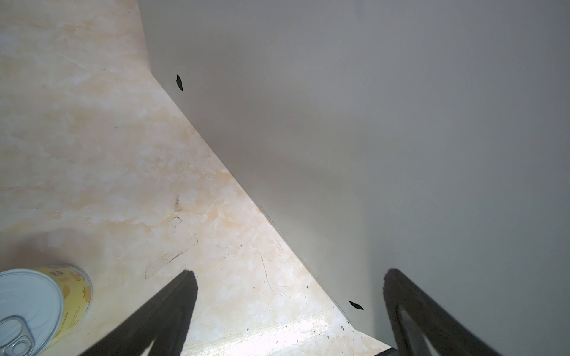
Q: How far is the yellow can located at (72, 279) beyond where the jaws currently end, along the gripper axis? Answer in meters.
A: Approx. 0.071 meters.
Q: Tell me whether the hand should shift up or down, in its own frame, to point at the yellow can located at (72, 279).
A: Go down.
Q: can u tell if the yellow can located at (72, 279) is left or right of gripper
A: I'd say left.
